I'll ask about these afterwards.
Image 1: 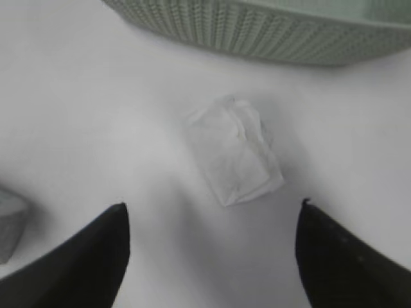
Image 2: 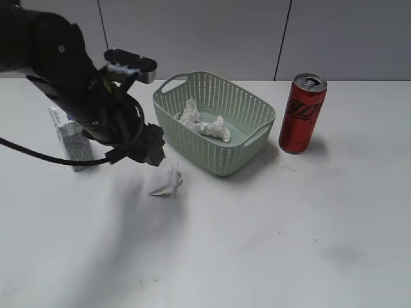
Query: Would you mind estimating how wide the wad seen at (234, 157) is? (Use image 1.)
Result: Around 5.2 centimetres
